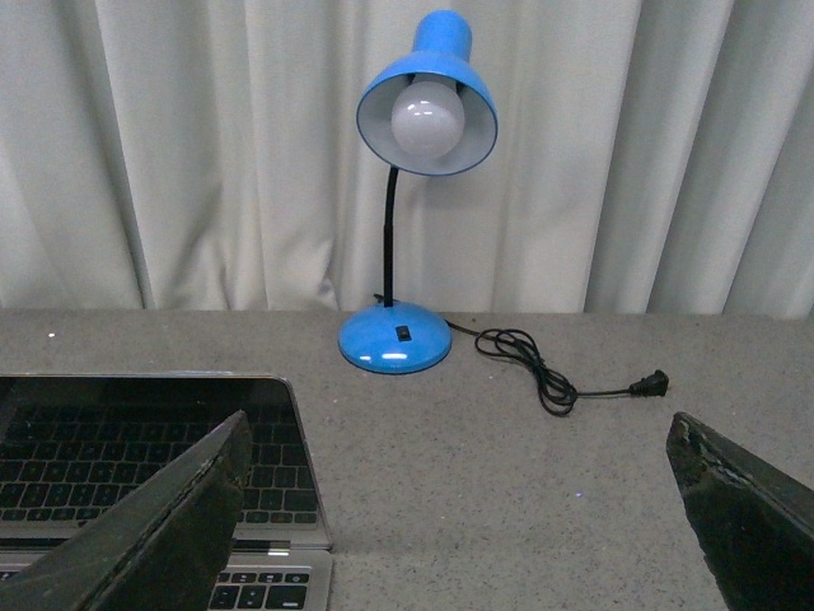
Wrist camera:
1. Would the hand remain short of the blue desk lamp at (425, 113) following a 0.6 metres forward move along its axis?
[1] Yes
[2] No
2
